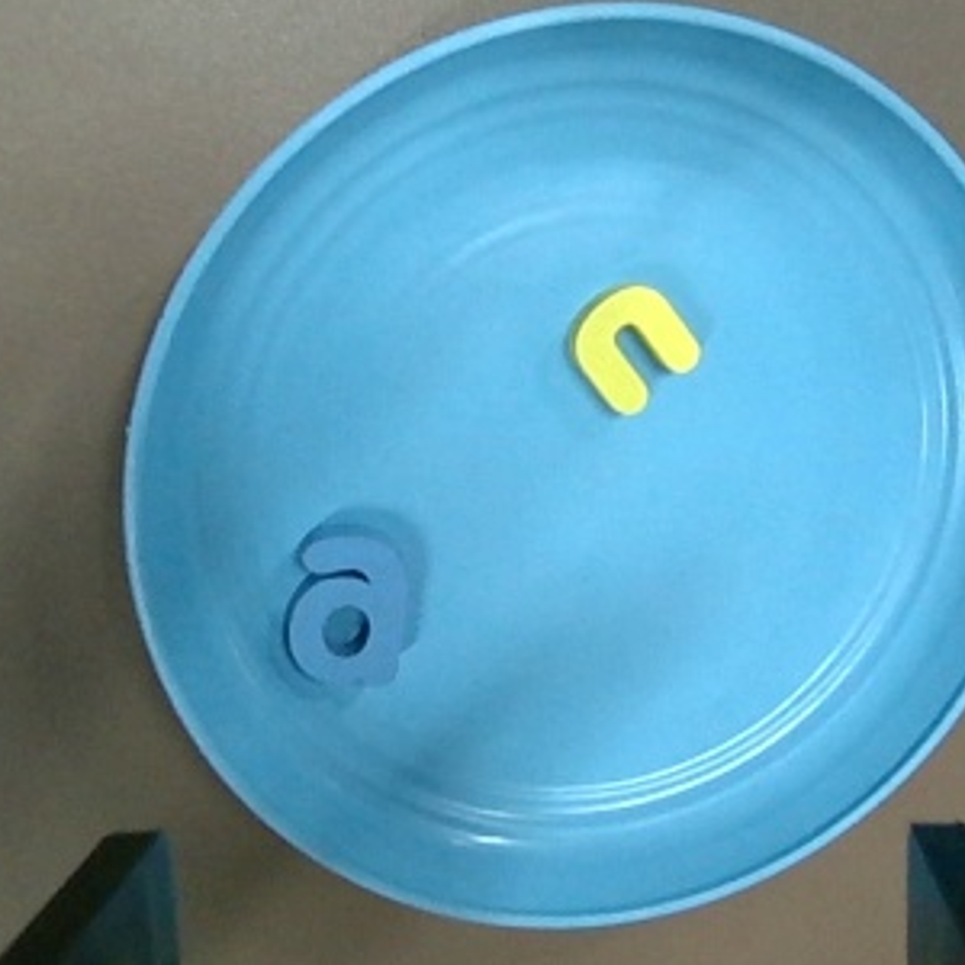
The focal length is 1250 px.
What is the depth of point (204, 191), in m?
0.244
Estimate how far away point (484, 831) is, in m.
0.277
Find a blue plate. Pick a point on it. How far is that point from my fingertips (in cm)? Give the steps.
Where the fingertips would meet: at (545, 844), depth ≈ 16.4 cm
Blue plate: at (590, 435), depth ≈ 27.1 cm
Ahead = object depth - fingertip depth = 27.1 - 16.4 = 10.7 cm
Right of the fingertips ≈ 0.3 cm
Down from the fingertips ≈ -5.0 cm
Straight-line distance = √(ahead² + right² + down²) = √(10.7² + 0.3² + (-5.0)²) = 11.8 cm
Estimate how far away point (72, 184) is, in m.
0.238
